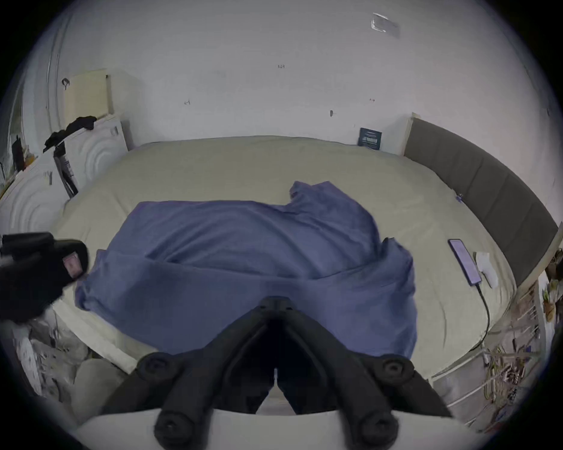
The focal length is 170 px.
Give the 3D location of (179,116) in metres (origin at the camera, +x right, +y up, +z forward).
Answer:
(-0.722, 0.770, 0.913)

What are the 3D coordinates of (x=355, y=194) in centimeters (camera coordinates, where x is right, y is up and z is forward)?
(22.1, 9.0, 47.4)

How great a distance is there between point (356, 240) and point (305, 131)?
95.2 cm

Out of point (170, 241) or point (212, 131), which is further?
point (212, 131)

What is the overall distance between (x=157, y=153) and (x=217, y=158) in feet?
1.559

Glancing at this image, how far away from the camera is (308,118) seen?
0.956 meters

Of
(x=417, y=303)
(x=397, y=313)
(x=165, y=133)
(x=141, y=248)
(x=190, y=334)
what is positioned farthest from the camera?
(x=165, y=133)

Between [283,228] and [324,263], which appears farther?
[283,228]

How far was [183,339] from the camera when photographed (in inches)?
6.57

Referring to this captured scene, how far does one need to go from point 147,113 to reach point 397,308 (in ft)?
5.548

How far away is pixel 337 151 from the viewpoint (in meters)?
0.793

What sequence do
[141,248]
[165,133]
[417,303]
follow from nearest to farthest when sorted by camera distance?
[417,303], [141,248], [165,133]

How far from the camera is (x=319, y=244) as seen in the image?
12.15 inches

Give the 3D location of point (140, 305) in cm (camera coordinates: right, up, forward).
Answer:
(-21.7, -12.5, 18.3)

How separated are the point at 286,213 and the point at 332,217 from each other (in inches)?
3.97

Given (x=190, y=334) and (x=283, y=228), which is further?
(x=283, y=228)

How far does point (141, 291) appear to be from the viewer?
19.9cm

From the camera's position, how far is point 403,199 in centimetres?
47.8

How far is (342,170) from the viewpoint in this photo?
23.52 inches

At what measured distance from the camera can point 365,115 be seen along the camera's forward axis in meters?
0.904

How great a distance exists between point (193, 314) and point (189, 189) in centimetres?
37.2

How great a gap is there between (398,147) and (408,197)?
85.7 centimetres

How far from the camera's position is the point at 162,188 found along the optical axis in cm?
44.9
